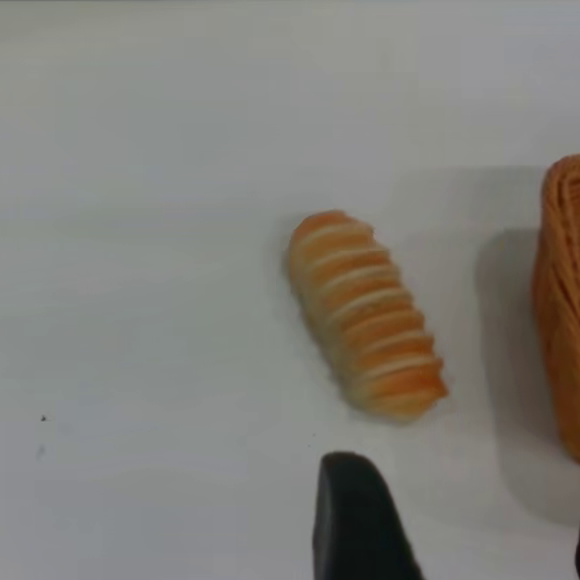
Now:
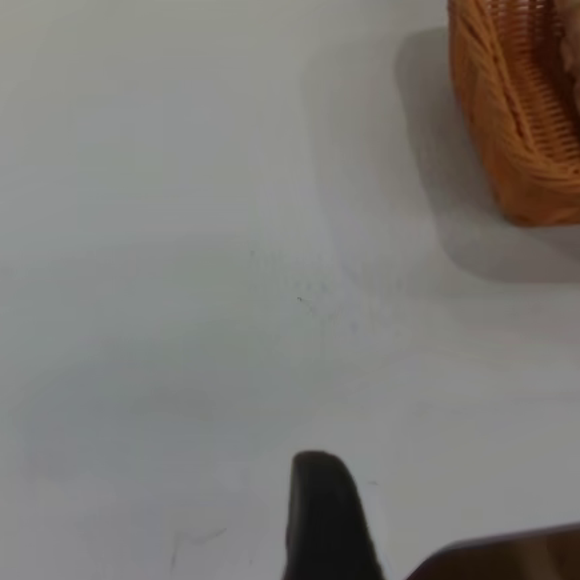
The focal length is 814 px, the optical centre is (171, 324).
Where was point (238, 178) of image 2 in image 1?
[304, 366]
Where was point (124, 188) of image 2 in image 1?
[191, 361]
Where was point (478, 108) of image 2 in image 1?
[557, 351]
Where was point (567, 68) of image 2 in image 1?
out of view
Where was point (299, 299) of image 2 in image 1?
hidden
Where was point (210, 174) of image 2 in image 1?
[277, 357]
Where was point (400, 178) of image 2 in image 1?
[468, 391]
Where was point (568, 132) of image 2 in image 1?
out of view
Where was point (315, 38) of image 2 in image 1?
[399, 223]
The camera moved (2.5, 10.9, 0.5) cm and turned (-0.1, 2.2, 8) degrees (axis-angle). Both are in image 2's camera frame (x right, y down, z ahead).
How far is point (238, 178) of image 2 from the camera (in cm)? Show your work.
In image 1: (304, 366)
Lens distortion: small
With the camera's turn undone = (304, 366) rotated by (0.1, -2.2, -8) degrees = (277, 348)
Shift in y = 348 - 178 = 170 px
Pixels from centre = 348 - 324 = 24 px
Depth = (focal length · move down - pixels from centre · move ahead) / shift = (814 · 10.9 - 24 · 0.5) / 170 = (8872.6 - 12) / 170 = 8860.6 / 170 = 52.1 cm
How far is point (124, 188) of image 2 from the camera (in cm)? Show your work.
In image 1: (191, 361)
Lens distortion: small
With the camera's turn undone = (191, 361) rotated by (0.1, -2.2, -8) degrees = (165, 359)
Shift in y = 359 - 188 = 171 px
Pixels from centre = 359 - 324 = 35 px
Depth = (focal length · move down - pixels from centre · move ahead) / shift = (814 · 10.9 - 35 · 0.5) / 171 = (8872.6 - 17.5) / 171 = 8855.1 / 171 = 51.8 cm
